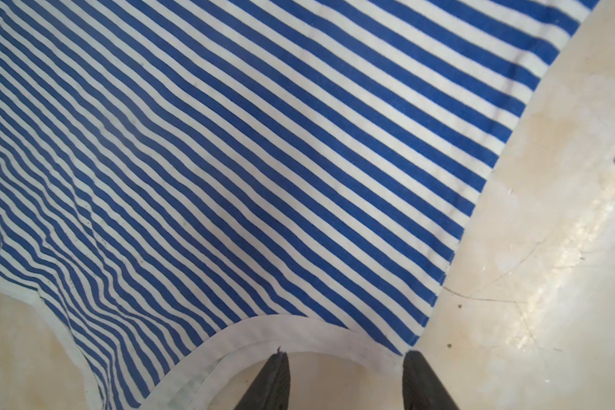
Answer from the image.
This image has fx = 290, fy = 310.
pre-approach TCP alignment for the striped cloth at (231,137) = left 0.06 metres / up 0.05 metres
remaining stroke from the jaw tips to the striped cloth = 0.09 metres
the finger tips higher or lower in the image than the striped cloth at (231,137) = lower
